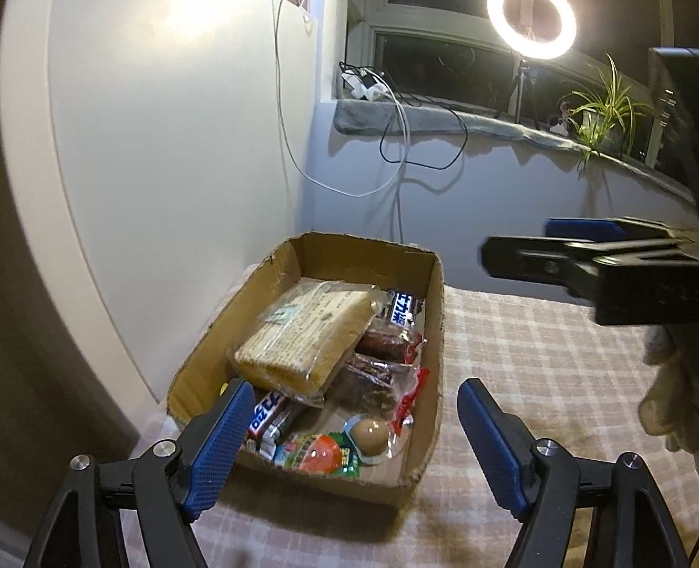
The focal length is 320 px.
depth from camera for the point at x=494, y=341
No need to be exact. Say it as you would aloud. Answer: Three hundred twenty-four millimetres
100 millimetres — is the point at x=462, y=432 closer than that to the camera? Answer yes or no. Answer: No
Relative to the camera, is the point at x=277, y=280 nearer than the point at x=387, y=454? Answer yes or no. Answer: No
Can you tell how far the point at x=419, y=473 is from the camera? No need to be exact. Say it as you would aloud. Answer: One hundred forty-seven millimetres
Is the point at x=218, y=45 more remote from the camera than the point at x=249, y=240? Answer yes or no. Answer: No
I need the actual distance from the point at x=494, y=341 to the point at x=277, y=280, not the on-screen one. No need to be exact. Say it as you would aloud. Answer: Two hundred forty-five millimetres
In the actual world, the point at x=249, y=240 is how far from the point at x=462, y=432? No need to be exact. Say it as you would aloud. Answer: Three hundred sixty-six millimetres
